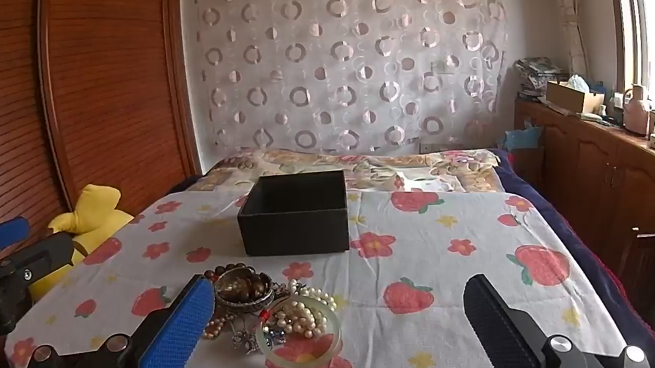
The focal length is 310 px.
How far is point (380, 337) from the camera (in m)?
0.241
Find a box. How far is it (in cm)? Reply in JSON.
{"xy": [289, 217], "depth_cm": 34.0}
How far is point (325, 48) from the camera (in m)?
1.973
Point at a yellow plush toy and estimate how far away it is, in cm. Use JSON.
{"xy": [94, 219], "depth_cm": 59.7}
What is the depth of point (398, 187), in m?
1.112
